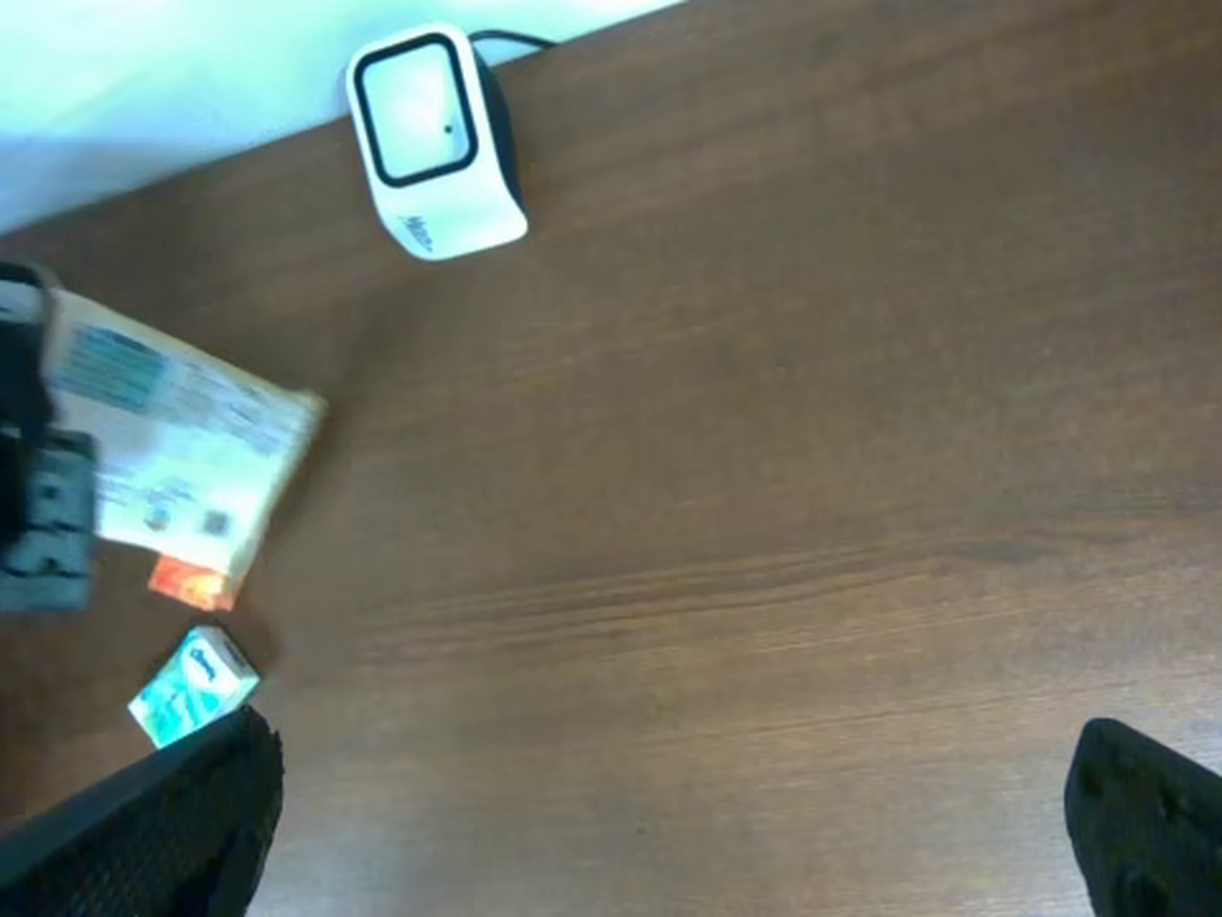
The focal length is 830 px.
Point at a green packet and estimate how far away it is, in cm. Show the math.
Location: (204, 683)
Opposite edges: (143, 724), (237, 651)
Size in pixels = √((237 − 143)² + (724 − 651)²) = 119 px
True size ≈ 7.9 cm
Distance from the camera = focal length × true size ÷ size in pixels = 830 × 7.9 ÷ 119 = 55.1 cm
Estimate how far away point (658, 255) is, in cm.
55.0
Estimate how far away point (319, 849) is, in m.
0.536
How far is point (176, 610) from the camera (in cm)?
59.3
